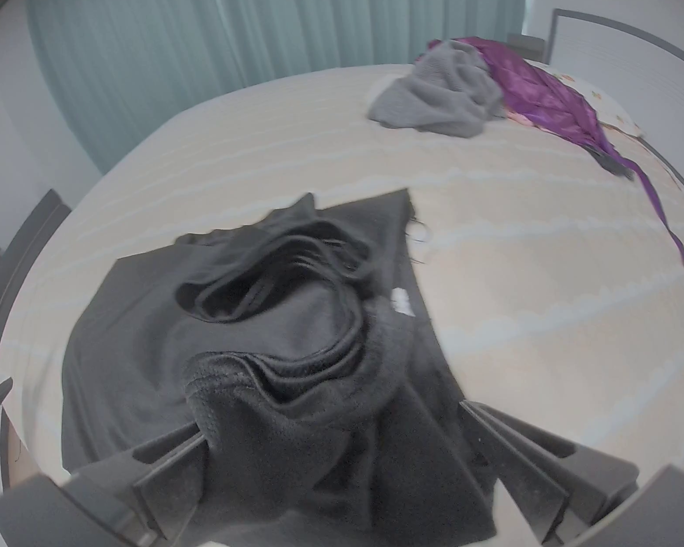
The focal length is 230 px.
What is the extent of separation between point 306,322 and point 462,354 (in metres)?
0.086

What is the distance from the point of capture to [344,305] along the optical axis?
0.109m

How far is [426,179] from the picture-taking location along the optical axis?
203 mm

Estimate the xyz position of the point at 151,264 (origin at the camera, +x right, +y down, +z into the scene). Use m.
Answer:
(-0.162, -0.011, 0.160)

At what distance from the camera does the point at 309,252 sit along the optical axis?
0.121 meters

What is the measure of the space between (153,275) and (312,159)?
0.667ft

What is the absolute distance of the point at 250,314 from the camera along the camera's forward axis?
0.115m

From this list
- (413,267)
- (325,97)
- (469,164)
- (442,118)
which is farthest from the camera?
(325,97)

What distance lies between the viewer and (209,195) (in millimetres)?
247

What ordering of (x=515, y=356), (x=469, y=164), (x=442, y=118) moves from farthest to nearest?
1. (x=442, y=118)
2. (x=469, y=164)
3. (x=515, y=356)

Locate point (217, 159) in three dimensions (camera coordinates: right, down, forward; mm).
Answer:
(-193, -180, 313)

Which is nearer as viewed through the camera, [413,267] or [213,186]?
[413,267]

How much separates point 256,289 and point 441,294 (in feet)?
0.355

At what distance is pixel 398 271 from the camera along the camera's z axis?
0.456 feet

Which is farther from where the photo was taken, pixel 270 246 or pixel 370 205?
pixel 370 205

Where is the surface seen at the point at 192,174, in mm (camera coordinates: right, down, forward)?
(-227, -154, 299)

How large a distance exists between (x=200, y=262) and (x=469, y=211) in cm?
20.9

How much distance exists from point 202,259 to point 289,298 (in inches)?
3.18

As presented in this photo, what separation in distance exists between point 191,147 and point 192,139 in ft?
0.284

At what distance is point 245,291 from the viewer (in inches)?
4.76

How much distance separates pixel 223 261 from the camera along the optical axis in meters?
0.134

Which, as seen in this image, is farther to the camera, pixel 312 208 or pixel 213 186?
pixel 213 186

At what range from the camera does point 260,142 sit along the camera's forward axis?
321 millimetres
